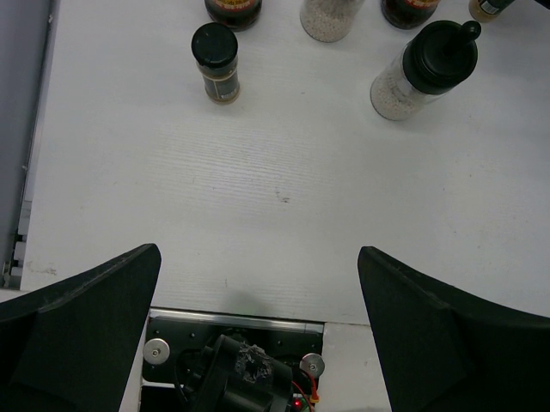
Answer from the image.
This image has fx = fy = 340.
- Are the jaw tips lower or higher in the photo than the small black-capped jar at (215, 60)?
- Lower.
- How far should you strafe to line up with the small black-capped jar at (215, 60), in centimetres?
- Left: 4.4 cm.
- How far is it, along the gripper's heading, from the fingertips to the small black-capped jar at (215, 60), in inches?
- 7.9 in.
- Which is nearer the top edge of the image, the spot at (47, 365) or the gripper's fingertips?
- The gripper's fingertips.
